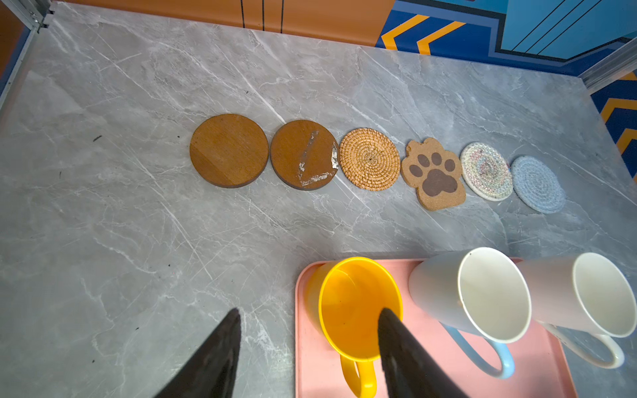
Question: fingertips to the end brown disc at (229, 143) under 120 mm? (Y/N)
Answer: N

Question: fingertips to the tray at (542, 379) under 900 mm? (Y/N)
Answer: Y

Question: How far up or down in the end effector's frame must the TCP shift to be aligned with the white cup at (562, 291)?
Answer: 117 mm down

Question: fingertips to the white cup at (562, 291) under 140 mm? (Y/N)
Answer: N

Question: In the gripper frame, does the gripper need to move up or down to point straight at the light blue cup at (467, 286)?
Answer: down

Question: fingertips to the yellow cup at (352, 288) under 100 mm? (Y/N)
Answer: N

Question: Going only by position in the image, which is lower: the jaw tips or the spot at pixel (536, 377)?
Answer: the spot at pixel (536, 377)

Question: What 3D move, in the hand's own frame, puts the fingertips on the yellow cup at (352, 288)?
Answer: 58 mm to the right, then 145 mm down, then 148 mm forward

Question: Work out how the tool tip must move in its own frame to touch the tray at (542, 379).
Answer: 324 mm to the right, then 264 mm down, then 105 mm forward

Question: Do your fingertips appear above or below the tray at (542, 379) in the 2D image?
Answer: above

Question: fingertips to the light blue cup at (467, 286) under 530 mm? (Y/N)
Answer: Y

